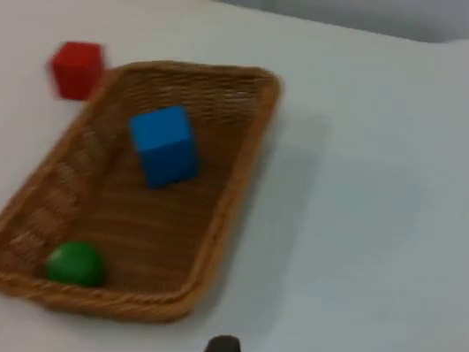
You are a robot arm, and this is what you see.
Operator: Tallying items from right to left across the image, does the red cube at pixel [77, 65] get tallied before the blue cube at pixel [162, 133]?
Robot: no
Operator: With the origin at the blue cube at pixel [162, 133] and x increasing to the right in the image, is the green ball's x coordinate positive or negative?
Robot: negative
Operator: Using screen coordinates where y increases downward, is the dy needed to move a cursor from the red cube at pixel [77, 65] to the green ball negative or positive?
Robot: positive
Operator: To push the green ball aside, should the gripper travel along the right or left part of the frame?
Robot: left
